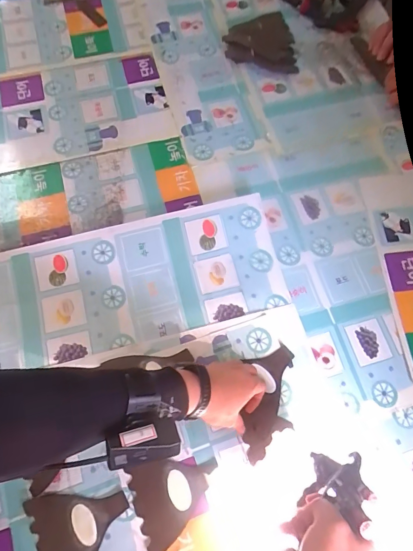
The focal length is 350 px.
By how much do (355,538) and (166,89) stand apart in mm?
784

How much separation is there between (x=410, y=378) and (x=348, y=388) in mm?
102

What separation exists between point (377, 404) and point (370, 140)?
487 millimetres

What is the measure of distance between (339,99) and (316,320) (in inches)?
18.14

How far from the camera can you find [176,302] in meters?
0.592

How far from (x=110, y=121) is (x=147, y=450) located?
65.5 centimetres

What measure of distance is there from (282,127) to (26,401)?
2.111ft

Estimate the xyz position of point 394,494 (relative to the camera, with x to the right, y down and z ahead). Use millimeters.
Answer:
(266, 310, 500)

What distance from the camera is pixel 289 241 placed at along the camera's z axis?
0.634 metres

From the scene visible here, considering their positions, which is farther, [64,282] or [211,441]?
[64,282]

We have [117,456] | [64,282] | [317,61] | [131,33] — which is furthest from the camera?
[131,33]

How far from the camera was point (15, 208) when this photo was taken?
68.3 centimetres

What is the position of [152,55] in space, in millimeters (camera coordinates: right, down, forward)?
(-118, -481, 774)

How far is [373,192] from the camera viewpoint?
0.660 metres

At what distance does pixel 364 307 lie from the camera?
59.2cm

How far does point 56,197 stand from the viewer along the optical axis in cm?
68.1

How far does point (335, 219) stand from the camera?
0.649 m

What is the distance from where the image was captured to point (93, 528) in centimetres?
47.3

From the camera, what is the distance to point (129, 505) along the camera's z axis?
1.582 feet

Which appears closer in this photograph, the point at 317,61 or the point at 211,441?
the point at 211,441

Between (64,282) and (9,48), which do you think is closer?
(64,282)

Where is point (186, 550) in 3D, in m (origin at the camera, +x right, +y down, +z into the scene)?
(-0.026, 0.363, 0.467)

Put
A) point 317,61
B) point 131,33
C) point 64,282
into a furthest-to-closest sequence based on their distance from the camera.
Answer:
point 131,33, point 317,61, point 64,282
